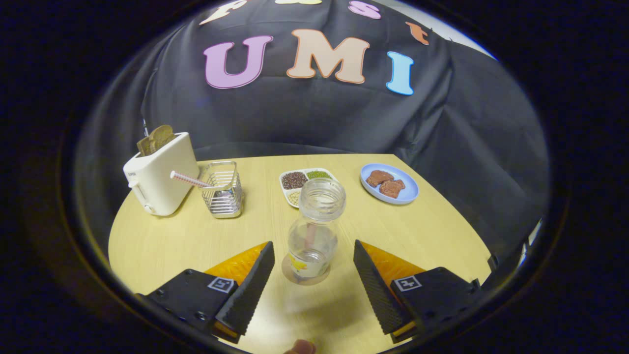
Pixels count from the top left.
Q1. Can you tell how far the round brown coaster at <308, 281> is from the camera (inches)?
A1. around 8.3 inches

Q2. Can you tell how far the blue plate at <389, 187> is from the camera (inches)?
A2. around 17.2 inches

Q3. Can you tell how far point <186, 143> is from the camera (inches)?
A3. around 11.6 inches

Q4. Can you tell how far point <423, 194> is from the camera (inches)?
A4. around 18.1 inches

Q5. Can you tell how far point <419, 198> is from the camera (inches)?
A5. around 17.4 inches

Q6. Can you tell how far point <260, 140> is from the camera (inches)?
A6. around 25.3 inches

